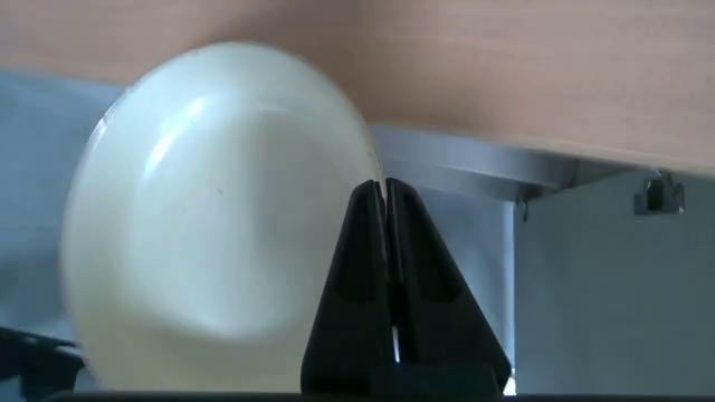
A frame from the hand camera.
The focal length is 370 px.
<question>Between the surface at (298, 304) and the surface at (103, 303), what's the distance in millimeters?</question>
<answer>80</answer>
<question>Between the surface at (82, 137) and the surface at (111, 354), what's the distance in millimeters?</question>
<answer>665</answer>
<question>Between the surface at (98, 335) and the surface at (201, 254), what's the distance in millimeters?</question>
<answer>48</answer>
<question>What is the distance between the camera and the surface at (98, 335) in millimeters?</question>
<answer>144</answer>
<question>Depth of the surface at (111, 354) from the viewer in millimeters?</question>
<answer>143</answer>
